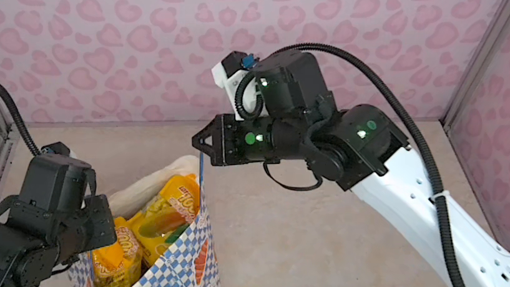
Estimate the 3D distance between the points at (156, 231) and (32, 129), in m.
0.604
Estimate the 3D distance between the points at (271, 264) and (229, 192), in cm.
20.8
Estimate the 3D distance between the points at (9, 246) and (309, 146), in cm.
31.3
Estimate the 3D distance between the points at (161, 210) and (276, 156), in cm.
30.6
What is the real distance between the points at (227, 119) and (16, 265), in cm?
29.4
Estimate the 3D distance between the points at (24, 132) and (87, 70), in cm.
59.4
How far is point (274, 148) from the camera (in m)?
0.557
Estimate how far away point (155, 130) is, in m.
1.227
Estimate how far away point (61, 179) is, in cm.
48.8
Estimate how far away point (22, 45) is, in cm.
107.2
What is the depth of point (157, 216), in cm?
80.9
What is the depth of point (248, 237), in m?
1.022
